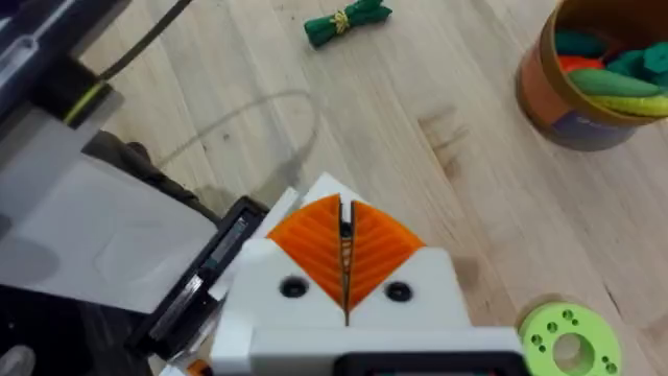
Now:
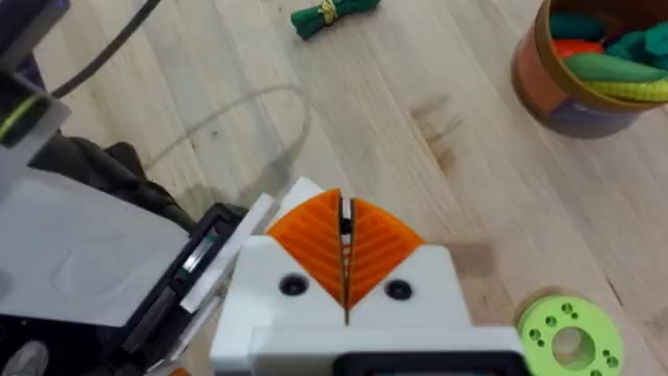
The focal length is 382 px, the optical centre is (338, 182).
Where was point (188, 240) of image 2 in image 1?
[215, 231]
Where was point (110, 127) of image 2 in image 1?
[124, 127]
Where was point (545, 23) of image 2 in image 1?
[550, 39]
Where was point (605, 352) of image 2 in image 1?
[605, 358]
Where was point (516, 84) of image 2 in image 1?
[519, 96]
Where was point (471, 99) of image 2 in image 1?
[476, 110]
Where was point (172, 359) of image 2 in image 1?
[191, 351]
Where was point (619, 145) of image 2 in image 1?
[617, 158]
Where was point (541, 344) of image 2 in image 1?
[542, 349]
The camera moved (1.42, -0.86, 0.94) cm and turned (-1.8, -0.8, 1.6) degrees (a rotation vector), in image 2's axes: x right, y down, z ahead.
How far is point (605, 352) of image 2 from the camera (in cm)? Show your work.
Same point in image 1: (605, 358)
Lens distortion: small
Corrected for the turn = (605, 358) rotated by (1.8, 0.8, -1.6) degrees = (614, 338)
Parallax in y = 338 − 352 = -14 px
Pixels from centre = 338 − 182 = 156 px
Depth = (focal length × move down − pixels from centre × move ahead) / parallax = (382 × (-0.86) − 156 × 0.94) / (-14) = (-328.52 − 146.64) / (-14) = -475.16 / (-14) = 33.9 cm
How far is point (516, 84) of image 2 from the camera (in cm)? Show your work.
Same point in image 1: (519, 96)
Lens distortion: small
Corrected for the turn = (519, 96) rotated by (1.8, 0.8, -1.6) degrees = (524, 77)
Parallax in x = 524 − 516 = 8 px, too small to triangulate
Estimated depth ≈ 40.0 cm
